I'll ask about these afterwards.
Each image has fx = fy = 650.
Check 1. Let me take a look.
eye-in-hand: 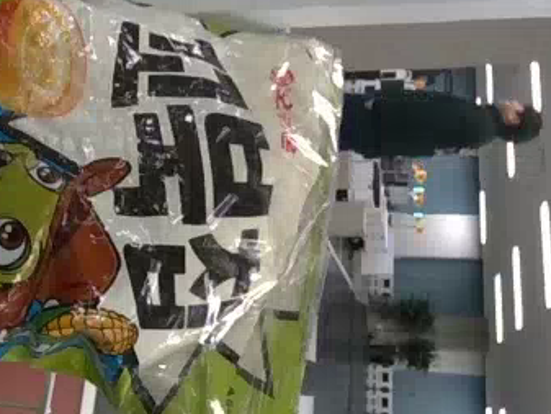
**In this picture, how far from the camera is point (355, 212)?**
approximately 257.5 inches

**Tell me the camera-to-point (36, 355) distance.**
approximately 7.8 inches

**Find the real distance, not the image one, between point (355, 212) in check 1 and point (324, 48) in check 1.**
approximately 248.7 inches

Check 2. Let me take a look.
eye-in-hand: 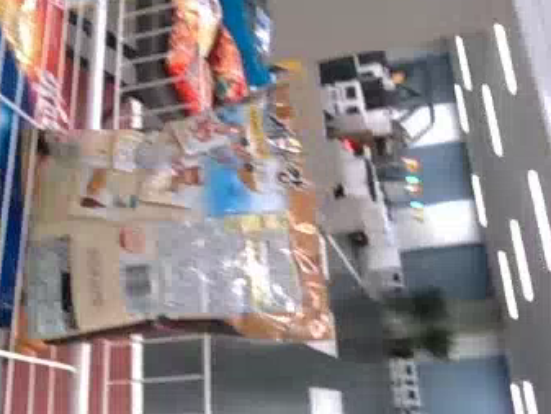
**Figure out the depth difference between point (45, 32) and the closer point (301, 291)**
approximately 4.3 inches

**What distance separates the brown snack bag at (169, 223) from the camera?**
approximately 15.3 inches

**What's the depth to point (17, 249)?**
approximately 17.7 inches

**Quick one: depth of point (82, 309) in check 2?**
approximately 15.2 inches

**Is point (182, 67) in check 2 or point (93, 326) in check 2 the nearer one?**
point (93, 326) in check 2

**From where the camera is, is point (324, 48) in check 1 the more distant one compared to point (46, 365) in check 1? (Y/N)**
Y

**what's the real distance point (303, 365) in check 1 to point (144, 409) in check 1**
approximately 2.4 inches

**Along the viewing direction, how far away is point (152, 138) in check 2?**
approximately 16.3 inches

